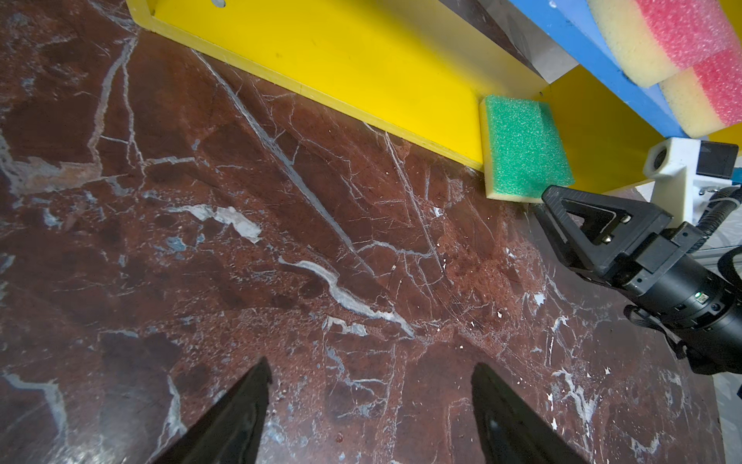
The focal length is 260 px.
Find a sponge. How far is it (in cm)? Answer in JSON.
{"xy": [526, 165], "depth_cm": 30.8}
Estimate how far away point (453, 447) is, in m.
0.218
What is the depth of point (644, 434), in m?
0.362
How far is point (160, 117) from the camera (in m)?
0.171
